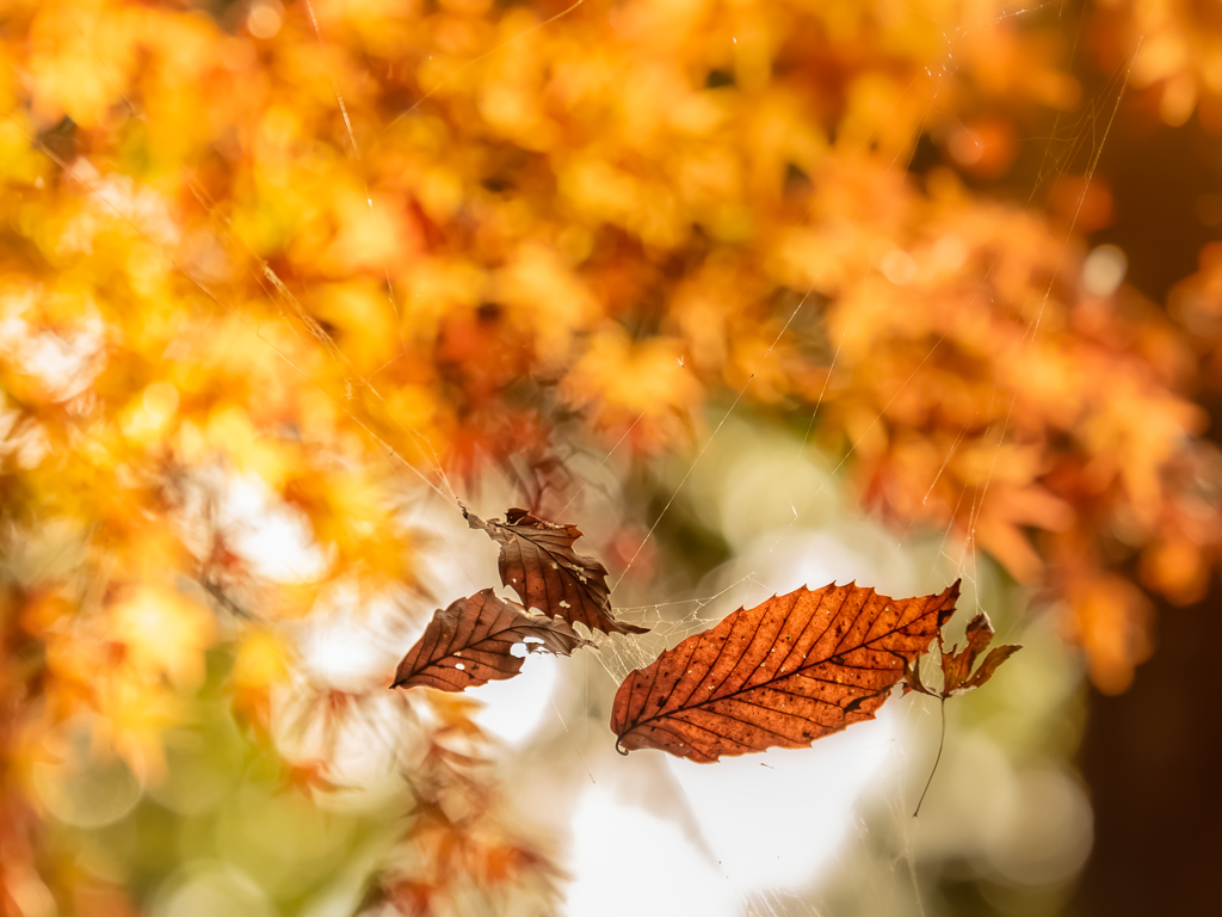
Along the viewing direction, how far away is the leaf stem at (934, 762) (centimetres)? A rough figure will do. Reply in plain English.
The leaf stem at (934, 762) is at a depth of 11 cm.
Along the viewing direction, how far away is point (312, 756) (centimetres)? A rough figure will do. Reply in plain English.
Point (312, 756) is at a depth of 11 cm.
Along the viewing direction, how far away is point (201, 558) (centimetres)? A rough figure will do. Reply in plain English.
Point (201, 558) is at a depth of 12 cm.
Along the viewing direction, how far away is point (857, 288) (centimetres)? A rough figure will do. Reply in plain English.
Point (857, 288) is at a depth of 12 cm.
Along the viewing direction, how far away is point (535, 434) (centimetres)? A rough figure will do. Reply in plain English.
Point (535, 434) is at a depth of 12 cm.
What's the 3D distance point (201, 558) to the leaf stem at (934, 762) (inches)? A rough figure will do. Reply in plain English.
A string stretched from point (201, 558) to the leaf stem at (934, 762) would measure 5 in.
